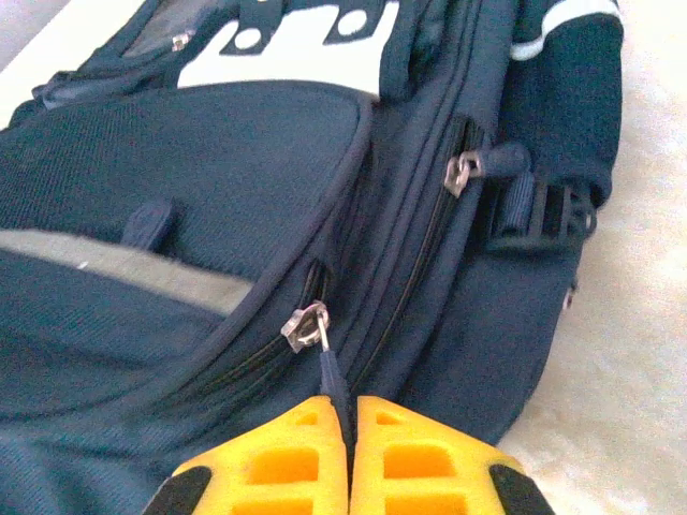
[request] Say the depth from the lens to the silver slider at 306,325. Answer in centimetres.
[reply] Around 10.5 cm
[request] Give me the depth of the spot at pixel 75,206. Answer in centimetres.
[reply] Around 13.8 cm
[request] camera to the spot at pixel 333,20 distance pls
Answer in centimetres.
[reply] Around 19.9 cm
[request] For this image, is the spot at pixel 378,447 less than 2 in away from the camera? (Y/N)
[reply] N
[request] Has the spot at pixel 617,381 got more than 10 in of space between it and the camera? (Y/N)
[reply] N
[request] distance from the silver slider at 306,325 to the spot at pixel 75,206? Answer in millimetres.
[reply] Around 92 mm
